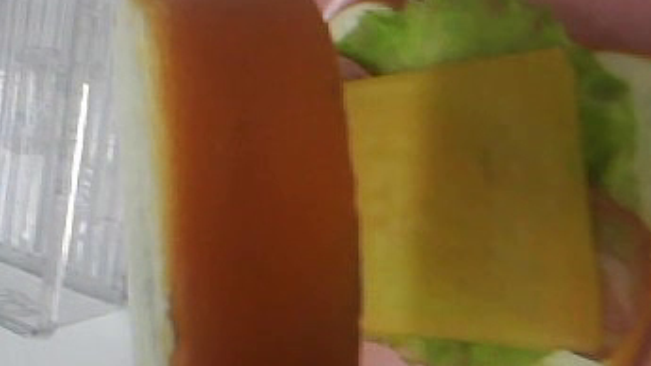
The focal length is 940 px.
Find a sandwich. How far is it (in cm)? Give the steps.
Position in the image: (534, 168)
Edges: (414, 363), (555, 20)
Span in pixels = sqrt((555 - 414)**2 + (363 - 20)**2) = 371 px
Actual span ~ 10.9 cm
Distance = focal length * actual span / span in pixels = 940 * 10.9 / 371 = 27.6 cm
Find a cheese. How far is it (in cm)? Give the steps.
Position in the image: (467, 155)
Edges: (462, 62), (483, 342)
Span in pixels = sqrt((483 - 462)**2 + (342 - 62)**2) = 281 px
Actual span ~ 7.9 cm
Distance = focal length * actual span / span in pixels = 940 * 7.9 / 281 = 26.4 cm
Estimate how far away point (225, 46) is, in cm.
9.7
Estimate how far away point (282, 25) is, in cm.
10.0
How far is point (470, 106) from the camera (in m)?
0.264
